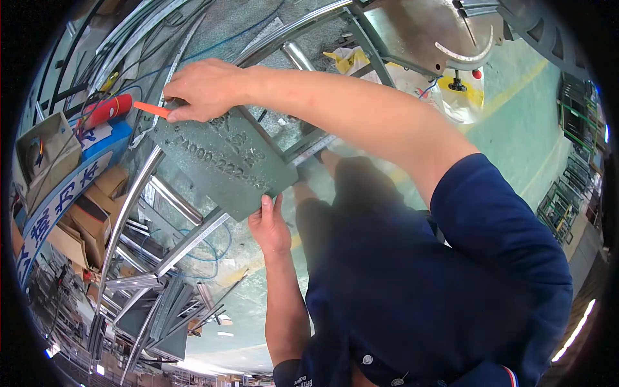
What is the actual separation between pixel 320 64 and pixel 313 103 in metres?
0.929

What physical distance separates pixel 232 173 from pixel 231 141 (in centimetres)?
6.1

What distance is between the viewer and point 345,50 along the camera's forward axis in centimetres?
83.7

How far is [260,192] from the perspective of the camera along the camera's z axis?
1.239ft

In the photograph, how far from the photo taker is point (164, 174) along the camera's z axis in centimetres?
105.7

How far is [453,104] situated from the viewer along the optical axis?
2.179ft

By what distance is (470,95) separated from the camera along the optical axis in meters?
0.584

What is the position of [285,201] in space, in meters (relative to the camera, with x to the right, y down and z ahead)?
(-0.190, -0.007, 1.380)

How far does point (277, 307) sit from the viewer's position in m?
0.369

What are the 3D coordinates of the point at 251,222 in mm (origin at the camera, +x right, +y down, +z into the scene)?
(-130, 42, 405)

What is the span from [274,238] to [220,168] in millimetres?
172

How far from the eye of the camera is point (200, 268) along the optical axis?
1.553 meters

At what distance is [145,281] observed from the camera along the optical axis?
55.7 cm

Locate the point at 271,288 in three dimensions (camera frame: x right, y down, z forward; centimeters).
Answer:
(-8.7, 18.2, 38.8)

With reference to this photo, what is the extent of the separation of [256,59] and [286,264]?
419mm

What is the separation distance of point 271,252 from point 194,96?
316 millimetres

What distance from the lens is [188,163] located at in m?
0.317
